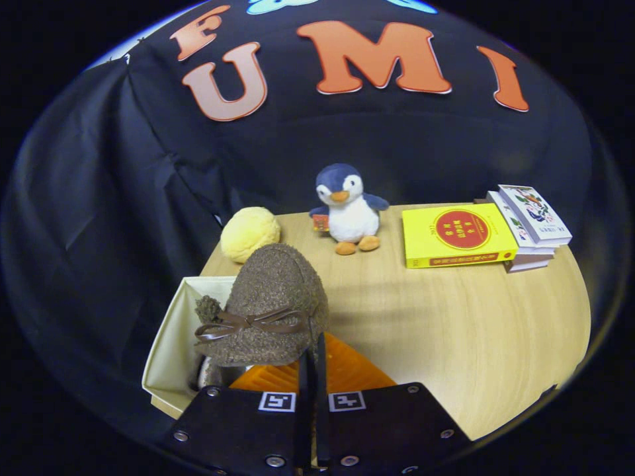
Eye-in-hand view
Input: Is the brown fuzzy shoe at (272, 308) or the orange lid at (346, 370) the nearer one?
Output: Between the brown fuzzy shoe at (272, 308) and the orange lid at (346, 370), the one that comes first in depth is the orange lid.
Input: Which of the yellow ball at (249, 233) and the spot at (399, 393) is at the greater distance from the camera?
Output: Of the pair the yellow ball at (249, 233) and the spot at (399, 393), the one farther out is the yellow ball at (249, 233).
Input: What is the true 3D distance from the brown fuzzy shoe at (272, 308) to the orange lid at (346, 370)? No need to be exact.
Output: Going straight from the brown fuzzy shoe at (272, 308) to the orange lid at (346, 370) covers 0.06 metres.
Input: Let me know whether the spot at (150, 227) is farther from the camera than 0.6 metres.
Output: yes
